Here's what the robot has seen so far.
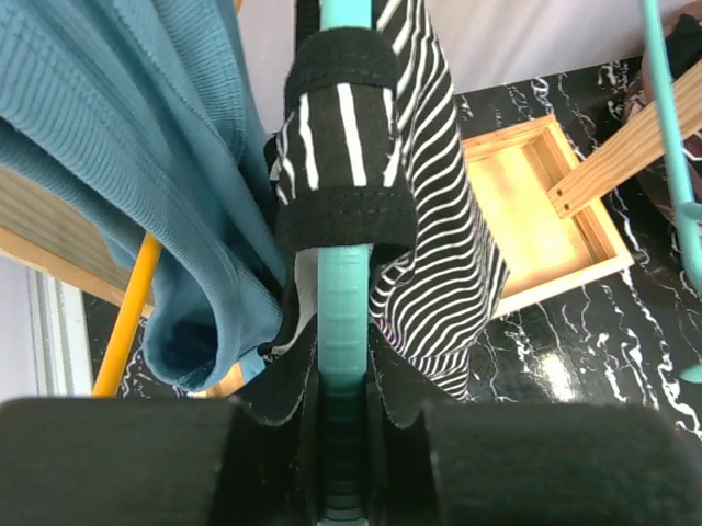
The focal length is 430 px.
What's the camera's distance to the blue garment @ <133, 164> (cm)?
Roughly 12.4 centimeters.
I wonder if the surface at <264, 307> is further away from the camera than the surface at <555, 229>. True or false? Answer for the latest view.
False.
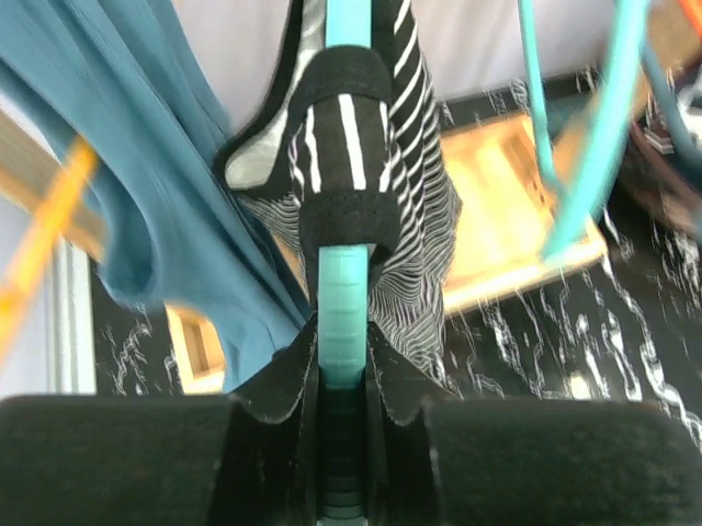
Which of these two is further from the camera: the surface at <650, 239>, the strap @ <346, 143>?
The surface at <650, 239>.
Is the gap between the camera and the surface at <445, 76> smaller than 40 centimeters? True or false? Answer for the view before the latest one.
True.
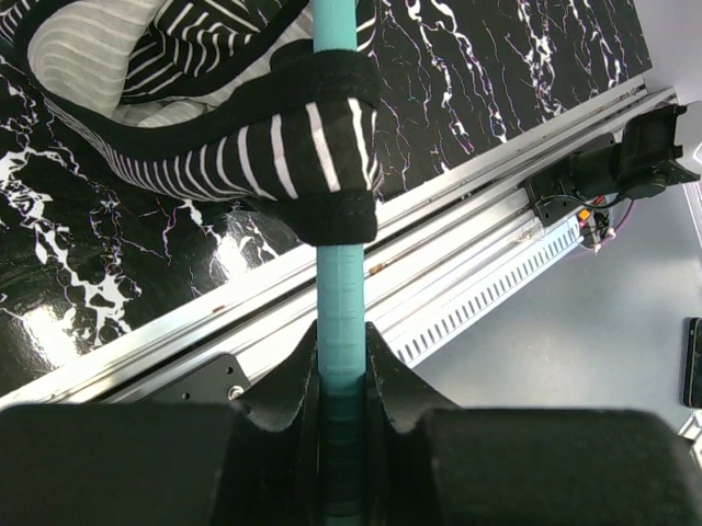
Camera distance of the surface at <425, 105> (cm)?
Roughly 48.3 centimeters.
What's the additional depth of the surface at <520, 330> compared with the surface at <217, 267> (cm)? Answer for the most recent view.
Roughly 16.0 centimeters.
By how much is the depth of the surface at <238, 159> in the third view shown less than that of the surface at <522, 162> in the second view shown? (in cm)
54.9 centimeters.
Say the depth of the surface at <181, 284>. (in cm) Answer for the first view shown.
Roughly 20.2 centimeters.
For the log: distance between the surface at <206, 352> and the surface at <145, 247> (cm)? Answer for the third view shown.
Roughly 10.2 centimeters.
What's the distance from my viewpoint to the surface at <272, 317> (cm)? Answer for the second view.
Roughly 38.4 centimeters.
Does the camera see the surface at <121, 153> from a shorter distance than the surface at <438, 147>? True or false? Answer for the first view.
True.
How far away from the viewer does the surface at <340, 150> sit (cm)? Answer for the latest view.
Roughly 9.2 centimeters.
